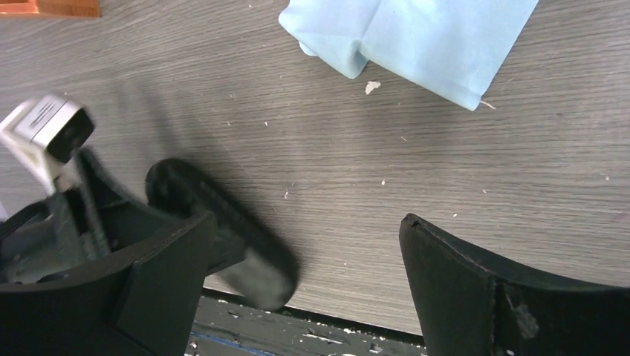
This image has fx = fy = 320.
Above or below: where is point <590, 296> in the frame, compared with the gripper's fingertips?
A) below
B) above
A
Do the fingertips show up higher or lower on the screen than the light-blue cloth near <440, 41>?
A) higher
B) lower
B
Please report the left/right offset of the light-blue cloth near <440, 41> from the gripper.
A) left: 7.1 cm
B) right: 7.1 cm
B
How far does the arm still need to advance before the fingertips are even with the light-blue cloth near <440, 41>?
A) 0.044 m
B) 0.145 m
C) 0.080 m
C
